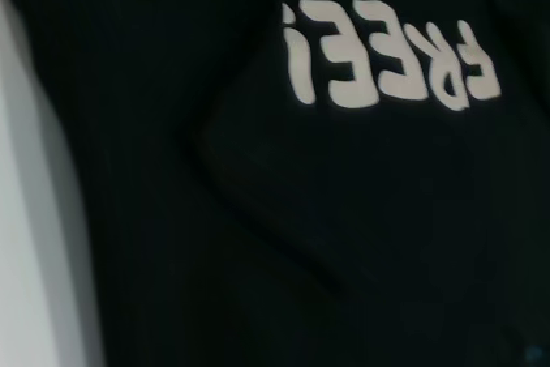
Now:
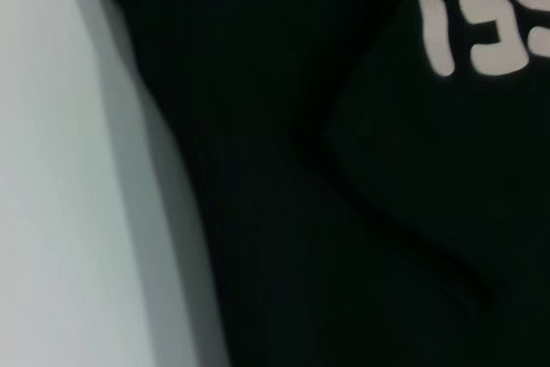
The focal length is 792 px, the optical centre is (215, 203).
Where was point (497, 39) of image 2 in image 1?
[352, 78]
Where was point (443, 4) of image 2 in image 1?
[307, 43]
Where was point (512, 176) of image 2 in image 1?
[359, 194]
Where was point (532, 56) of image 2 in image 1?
[381, 95]
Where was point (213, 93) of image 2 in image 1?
[101, 97]
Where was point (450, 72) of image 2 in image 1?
[311, 101]
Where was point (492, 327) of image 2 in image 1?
[333, 318]
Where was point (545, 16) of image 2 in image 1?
[394, 62]
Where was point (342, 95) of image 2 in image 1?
[215, 111]
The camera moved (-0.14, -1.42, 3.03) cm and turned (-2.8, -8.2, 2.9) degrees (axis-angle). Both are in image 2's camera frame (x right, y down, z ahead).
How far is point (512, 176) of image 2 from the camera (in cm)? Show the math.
Match in image 1: (359, 194)
Lens distortion: small
Without the rotation = (359, 194) rotated by (2.8, 8.2, -2.9) degrees = (479, 144)
Shift in x = 479 - 512 = -33 px
Pixels from centre = 479 - 215 = 264 px
Depth = (focal length · move right - pixels from centre · move ahead) / shift = (792 · (-0.14) - 264 · 3.03) / (-33) = (-110.88 - 799.92) / (-33) = -910.8 / (-33) = 27.6 cm
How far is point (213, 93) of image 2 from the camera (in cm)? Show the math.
Match in image 1: (101, 97)
Lens distortion: small
Without the rotation = (101, 97) rotated by (2.8, 8.2, -2.9) degrees = (209, 62)
Shift in y = 62 - 93 = -31 px
Pixels from centre = 62 - 203 = -141 px
Depth = (focal length · move down - pixels from centre · move ahead) / shift = (792 · (-1.42) - (-141) · 3.03) / (-31) = (-1124.64 - (-427.23)) / (-31) = -697.41 / (-31) = 22.5 cm
